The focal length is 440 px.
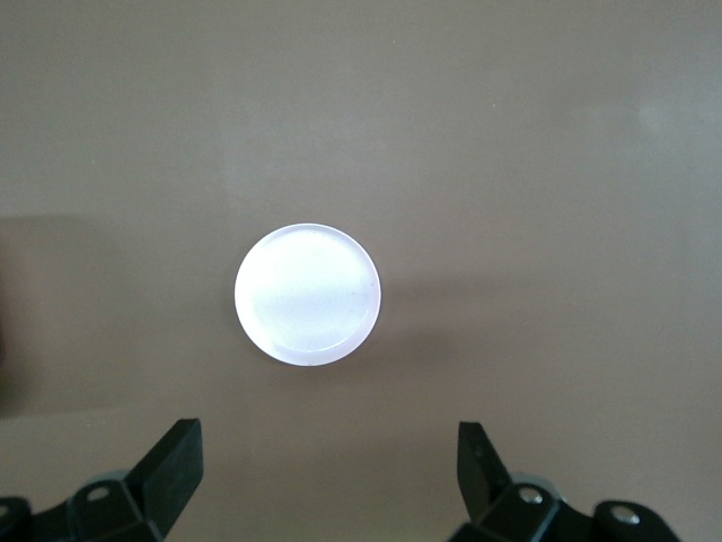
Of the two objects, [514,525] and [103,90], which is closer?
[514,525]

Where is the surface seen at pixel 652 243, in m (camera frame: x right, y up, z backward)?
(0.400, 0.041, -0.599)

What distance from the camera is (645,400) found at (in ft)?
2.068

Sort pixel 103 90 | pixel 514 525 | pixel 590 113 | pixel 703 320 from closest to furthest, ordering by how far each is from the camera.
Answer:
1. pixel 514 525
2. pixel 103 90
3. pixel 590 113
4. pixel 703 320

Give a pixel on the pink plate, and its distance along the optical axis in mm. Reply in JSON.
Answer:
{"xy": [308, 293], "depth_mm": 575}

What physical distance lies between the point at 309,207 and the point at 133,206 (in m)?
0.221

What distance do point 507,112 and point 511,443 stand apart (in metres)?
0.458

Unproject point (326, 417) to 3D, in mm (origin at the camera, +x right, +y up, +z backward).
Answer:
(-51, -199, -601)

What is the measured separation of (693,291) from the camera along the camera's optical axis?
0.613m

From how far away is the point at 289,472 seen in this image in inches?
23.92

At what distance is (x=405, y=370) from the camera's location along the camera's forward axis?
0.599 meters

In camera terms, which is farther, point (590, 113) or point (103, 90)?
point (590, 113)

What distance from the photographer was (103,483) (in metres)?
0.114

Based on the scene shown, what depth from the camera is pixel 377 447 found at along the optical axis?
0.611 meters

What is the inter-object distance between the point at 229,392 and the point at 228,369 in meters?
0.032

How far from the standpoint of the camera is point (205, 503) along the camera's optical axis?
606 millimetres

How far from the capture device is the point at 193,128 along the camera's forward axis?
0.538 m

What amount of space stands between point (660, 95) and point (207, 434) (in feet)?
2.488
